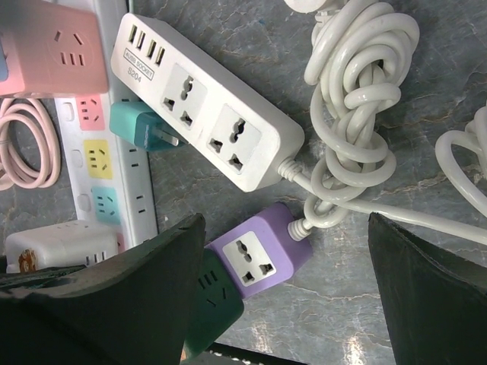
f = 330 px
[request] In a 1x2 grid whose cells are indexed by decreasing x, which cell contains the pink strip, column 1 or column 0?
[reply] Column 1.
[request] If something struck the pink strip on its right as seen in the photo, would the pink strip move toward the edge or the middle of the frame?
[reply] The edge.
